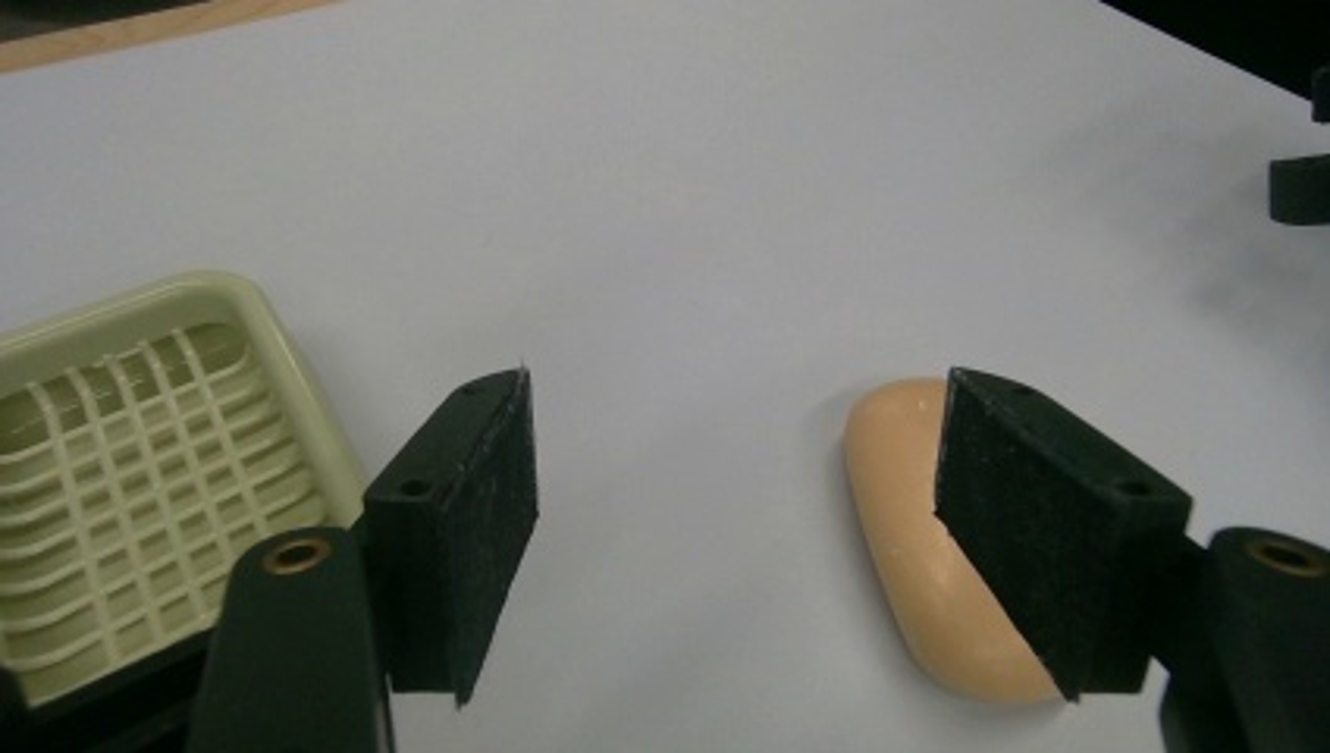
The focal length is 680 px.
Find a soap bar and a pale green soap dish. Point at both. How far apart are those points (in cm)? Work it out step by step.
Soap bar: pixel (967, 644), depth ≈ 16.2 cm
Pale green soap dish: pixel (177, 456), depth ≈ 17.7 cm
Offset in the image plane ≈ 20.5 cm
Depth offset = 17.7 − 16.2 = 1.5 cm
Straight-line distance = √(offset in the image plane² + depth offset²) = √(20.5² + 1.5²) = 20.6 cm
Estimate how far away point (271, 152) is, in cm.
27.4
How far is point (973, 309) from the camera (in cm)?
25.3
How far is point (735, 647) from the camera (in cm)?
17.4
